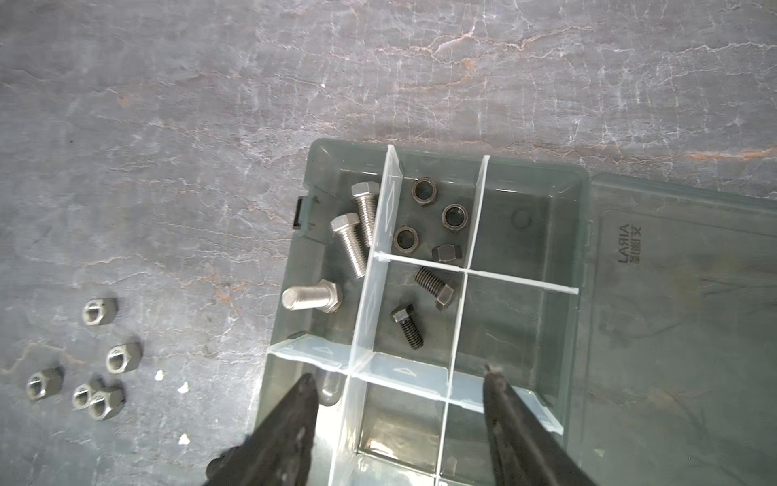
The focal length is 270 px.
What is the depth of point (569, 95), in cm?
22.8
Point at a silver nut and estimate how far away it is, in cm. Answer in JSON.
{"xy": [122, 360], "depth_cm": 26.7}
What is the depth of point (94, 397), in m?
0.255
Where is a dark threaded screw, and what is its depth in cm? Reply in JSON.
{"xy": [400, 314], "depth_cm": 20.9}
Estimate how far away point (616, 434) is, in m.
0.191
